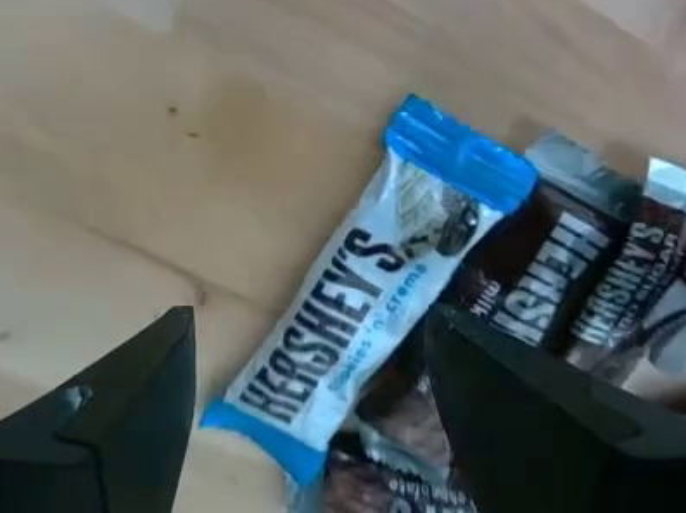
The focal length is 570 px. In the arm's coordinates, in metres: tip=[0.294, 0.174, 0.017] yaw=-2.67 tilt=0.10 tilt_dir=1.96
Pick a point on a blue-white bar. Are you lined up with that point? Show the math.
Blue-white bar: pixel (367, 316)
Going straight down, the gripper lands at: (323, 297)
Gap right in the image: about 0.010 m
Gap up in the image: about -0.004 m
Image right, in the arm's axes = (cos(yaw), sin(yaw)) = (cos(-2.67), sin(-2.67)) = (-0.891, -0.454)
Image up, in the arm's axes = (-sin(yaw), cos(yaw)) = (0.454, -0.891)
Move = gap right * image right + gap up * image up = 0.010 * (-0.891, -0.454) + (-0.004) * (0.454, -0.891) = (-0.011, -0.001) m
Target = tip + move = (0.294, 0.174) + (-0.011, -0.001) = (0.283, 0.173) m
Distance to move = sqrt((-0.011)^2 + (-0.001)^2) = 0.011 m
Lined up (within 0.02 m)? 0.011 < 0.02, so yes
